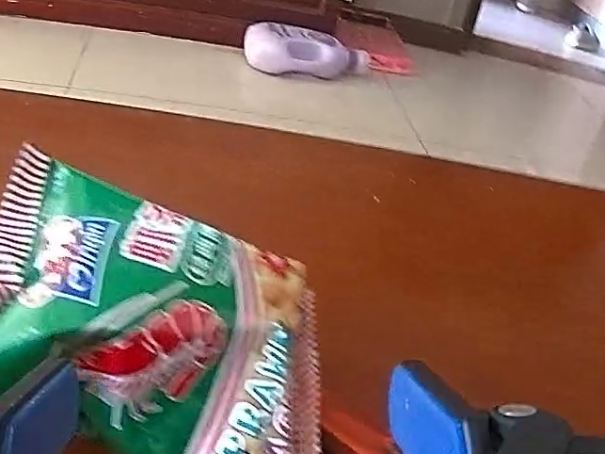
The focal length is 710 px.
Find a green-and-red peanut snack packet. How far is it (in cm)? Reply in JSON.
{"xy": [187, 331], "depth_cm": 20.4}
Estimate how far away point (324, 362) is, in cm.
29.8
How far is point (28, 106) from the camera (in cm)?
43.6
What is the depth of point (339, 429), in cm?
24.9
